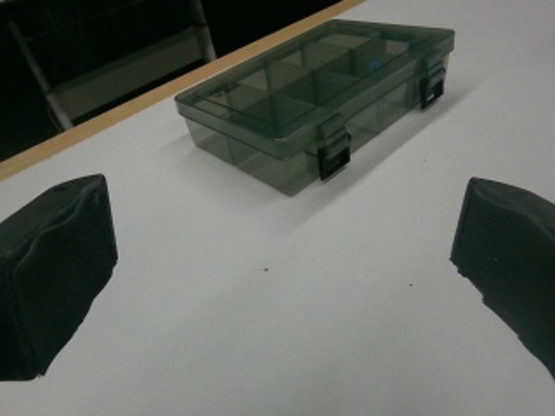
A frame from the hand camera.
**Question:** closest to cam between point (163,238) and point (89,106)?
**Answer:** The closer one is point (163,238).

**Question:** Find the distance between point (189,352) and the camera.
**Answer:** It's 7.1 inches away.

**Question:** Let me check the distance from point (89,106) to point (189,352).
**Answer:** Around 67.5 inches, point to point.

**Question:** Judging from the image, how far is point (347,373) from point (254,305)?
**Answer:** Roughly 2.3 inches in a straight line.

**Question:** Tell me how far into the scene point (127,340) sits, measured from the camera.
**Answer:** It's roughly 7.5 inches from the lens.

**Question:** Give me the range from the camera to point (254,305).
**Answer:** Point (254,305) sits about 7.7 inches away.

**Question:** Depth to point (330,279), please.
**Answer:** It's 7.9 inches away.

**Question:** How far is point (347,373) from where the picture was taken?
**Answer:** Its depth is about 6.4 inches.

